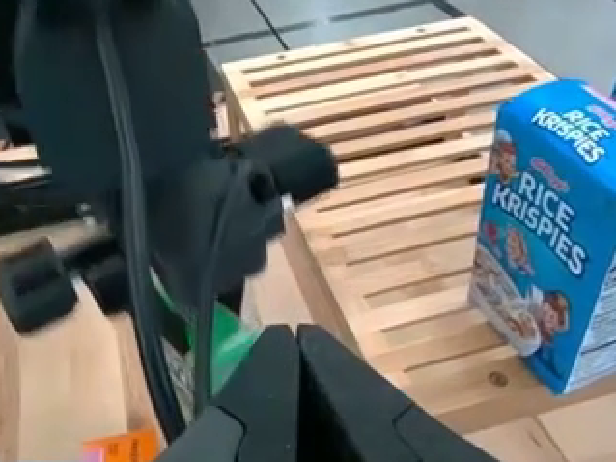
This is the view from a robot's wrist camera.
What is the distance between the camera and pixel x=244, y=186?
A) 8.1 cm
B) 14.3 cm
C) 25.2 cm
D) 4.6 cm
C) 25.2 cm
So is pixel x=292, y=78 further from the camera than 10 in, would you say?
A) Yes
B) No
A) Yes
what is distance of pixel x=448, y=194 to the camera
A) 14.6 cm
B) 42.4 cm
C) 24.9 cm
B) 42.4 cm
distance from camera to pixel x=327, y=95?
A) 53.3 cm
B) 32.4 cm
A) 53.3 cm
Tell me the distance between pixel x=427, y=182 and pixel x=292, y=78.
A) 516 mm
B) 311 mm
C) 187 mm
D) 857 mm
C) 187 mm
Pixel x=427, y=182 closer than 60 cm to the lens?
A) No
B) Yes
B) Yes
